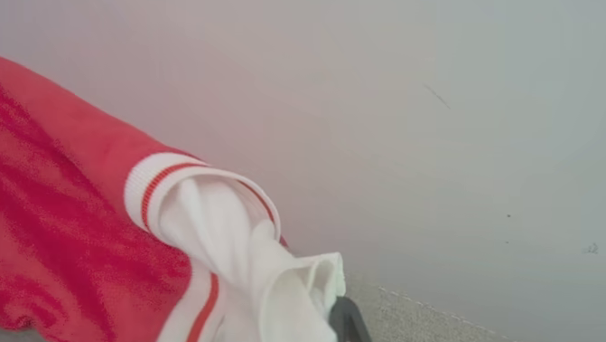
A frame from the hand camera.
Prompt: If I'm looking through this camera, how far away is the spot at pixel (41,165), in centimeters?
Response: 17.7 cm

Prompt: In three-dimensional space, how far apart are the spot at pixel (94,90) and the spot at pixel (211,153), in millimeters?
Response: 91 mm

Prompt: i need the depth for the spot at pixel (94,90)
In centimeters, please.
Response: 32.9 cm

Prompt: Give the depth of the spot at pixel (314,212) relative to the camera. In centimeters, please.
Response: 34.9 cm

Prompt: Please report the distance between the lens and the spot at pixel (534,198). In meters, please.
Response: 0.287 m

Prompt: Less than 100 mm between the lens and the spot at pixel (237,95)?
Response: No

